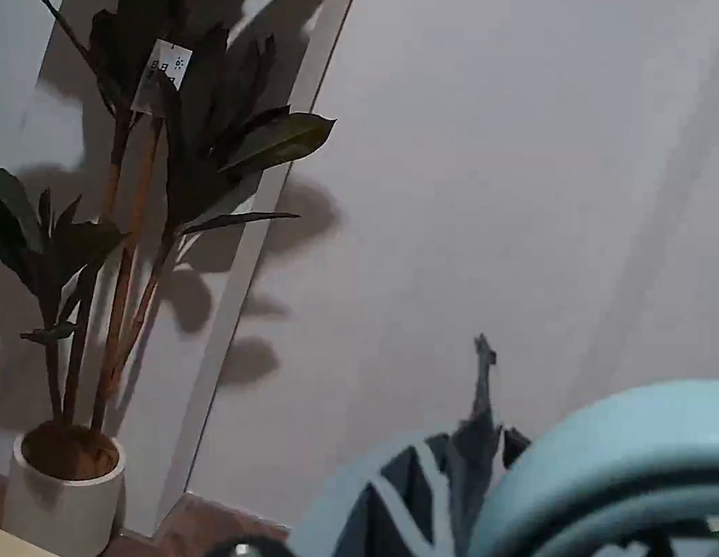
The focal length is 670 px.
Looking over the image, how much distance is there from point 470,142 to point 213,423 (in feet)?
3.080

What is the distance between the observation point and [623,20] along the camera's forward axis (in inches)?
54.86

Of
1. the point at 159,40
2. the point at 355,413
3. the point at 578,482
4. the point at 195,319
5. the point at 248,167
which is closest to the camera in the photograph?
the point at 578,482

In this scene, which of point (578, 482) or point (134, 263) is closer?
point (578, 482)

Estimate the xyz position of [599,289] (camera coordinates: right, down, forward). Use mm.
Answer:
(560, 32, 1518)

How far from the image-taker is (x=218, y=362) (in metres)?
1.652

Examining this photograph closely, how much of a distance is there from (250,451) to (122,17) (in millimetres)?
1059

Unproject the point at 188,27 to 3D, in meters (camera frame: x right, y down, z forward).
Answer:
(-0.336, -0.475, 1.306)

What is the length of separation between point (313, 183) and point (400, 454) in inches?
59.34

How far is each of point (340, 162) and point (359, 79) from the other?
19.7 cm

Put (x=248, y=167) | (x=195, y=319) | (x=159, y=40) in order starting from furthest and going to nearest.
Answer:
1. (x=195, y=319)
2. (x=248, y=167)
3. (x=159, y=40)

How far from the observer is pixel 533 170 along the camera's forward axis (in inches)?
58.95

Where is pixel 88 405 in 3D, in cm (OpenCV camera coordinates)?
(-58.8, 27.5, 153.3)

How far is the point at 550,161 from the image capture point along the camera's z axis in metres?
1.487

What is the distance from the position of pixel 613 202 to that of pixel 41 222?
1197 mm

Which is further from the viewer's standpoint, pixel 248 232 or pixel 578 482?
pixel 248 232

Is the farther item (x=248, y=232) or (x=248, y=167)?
(x=248, y=232)

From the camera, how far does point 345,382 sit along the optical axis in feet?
5.476

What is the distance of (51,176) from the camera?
4.861ft

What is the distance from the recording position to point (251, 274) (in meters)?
1.633

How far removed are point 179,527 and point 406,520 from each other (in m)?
1.747

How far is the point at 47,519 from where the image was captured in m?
1.407

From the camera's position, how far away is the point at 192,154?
1.303m
